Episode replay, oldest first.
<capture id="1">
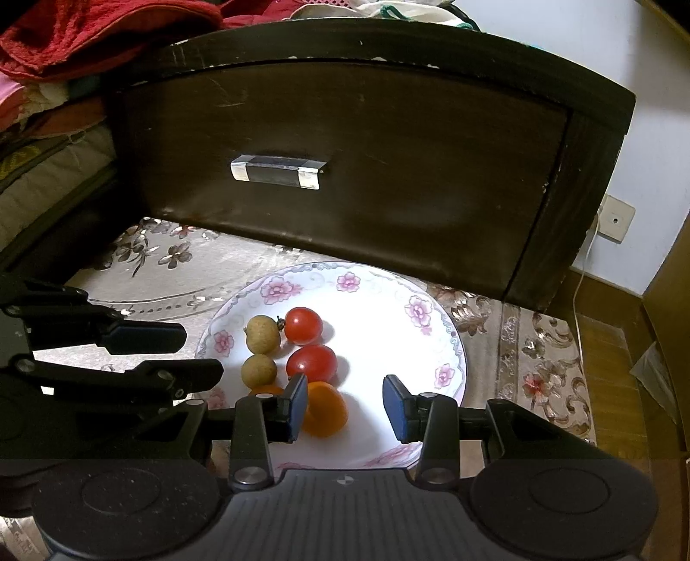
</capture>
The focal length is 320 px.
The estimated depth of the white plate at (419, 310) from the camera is 24.0 centimeters.
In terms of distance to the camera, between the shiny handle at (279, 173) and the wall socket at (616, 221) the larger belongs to the wall socket.
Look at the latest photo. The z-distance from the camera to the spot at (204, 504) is 4.5 centimeters.
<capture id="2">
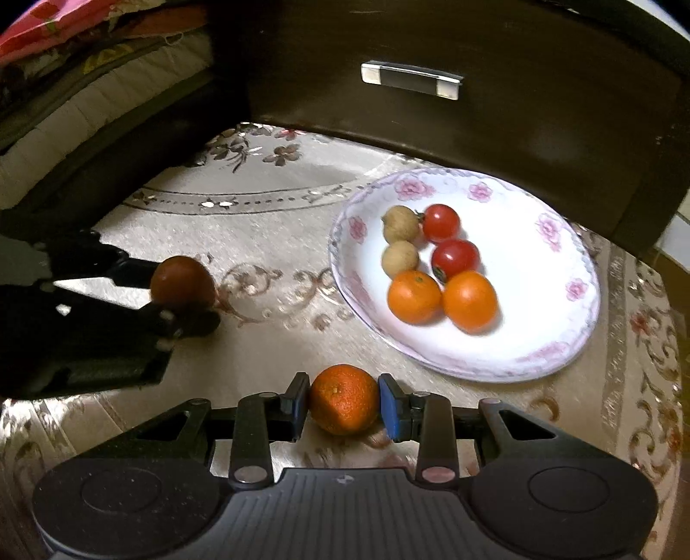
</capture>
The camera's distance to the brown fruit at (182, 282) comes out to 15.8 centimeters.
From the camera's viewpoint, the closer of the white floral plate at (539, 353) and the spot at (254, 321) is the white floral plate at (539, 353).
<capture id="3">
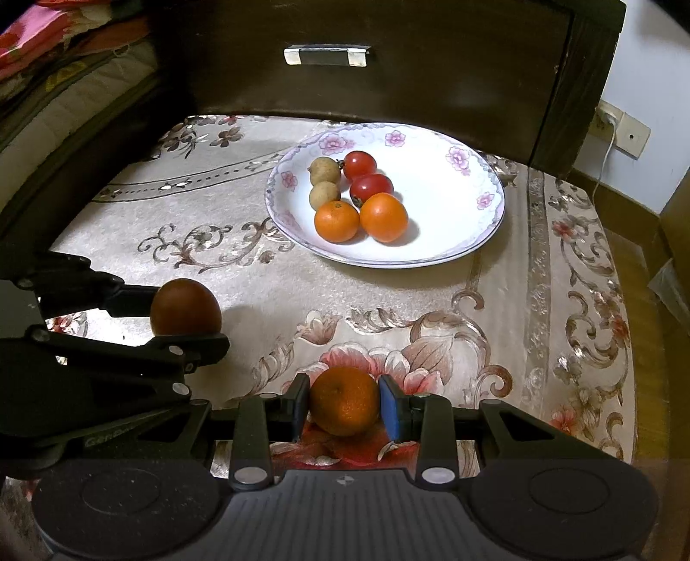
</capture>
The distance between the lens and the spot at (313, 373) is 18.2 centimeters.
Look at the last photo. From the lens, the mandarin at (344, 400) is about 12.4 centimeters away.
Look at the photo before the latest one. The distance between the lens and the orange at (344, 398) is 12.3 centimeters.
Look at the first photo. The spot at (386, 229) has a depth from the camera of 27.8 centimeters.
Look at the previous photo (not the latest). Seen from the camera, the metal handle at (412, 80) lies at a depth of 21.8 centimeters.
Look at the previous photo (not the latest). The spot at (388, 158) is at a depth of 29.5 centimeters.
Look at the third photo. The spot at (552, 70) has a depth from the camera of 18.5 centimeters.
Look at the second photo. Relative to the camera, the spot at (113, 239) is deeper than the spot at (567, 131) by 6.4 centimeters.
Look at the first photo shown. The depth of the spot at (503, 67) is 14.9 centimeters.
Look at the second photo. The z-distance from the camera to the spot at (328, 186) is 28.0 centimeters.
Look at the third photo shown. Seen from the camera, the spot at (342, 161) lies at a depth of 24.7 centimeters.
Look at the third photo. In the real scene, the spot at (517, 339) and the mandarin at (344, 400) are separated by 12.6 centimeters, point to point.
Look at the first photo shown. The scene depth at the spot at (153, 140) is 28.7 centimeters.
